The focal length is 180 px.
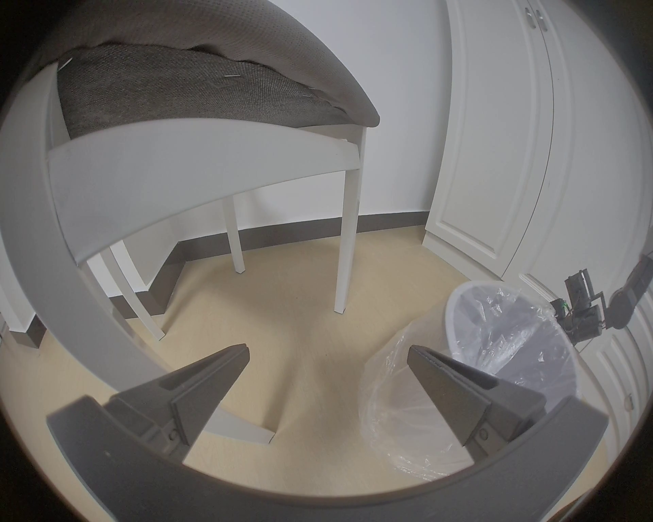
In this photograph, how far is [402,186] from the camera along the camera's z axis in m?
0.828

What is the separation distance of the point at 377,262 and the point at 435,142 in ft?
2.502

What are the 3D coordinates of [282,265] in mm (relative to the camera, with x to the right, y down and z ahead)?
(-158, 13, 625)

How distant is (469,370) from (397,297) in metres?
0.496

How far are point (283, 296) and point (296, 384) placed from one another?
25.5cm

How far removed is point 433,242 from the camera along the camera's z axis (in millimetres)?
743

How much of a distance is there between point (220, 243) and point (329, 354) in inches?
22.89

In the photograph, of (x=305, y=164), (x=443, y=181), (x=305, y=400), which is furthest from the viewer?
(x=443, y=181)

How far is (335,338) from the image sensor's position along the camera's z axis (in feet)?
1.297

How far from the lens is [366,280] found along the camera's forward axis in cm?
57.7

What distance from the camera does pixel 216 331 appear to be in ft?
1.251

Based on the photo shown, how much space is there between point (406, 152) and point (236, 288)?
36.81 inches

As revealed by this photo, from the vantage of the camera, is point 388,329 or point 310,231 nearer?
point 388,329

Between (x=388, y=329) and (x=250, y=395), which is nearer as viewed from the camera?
(x=250, y=395)

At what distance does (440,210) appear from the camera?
65.4 centimetres

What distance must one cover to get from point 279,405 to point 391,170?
37.21 inches

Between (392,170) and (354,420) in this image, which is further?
(392,170)

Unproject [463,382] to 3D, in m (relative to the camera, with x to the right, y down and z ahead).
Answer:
(0.049, 0.044, 0.045)

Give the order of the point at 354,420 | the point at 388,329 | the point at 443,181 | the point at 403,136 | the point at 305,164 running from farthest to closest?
the point at 403,136
the point at 443,181
the point at 388,329
the point at 354,420
the point at 305,164

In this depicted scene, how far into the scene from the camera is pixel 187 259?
1.992 feet

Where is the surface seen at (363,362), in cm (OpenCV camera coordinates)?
(8.0, 21.9, 34.4)

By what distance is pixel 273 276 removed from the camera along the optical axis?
57.5 centimetres

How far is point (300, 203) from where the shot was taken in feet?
2.264
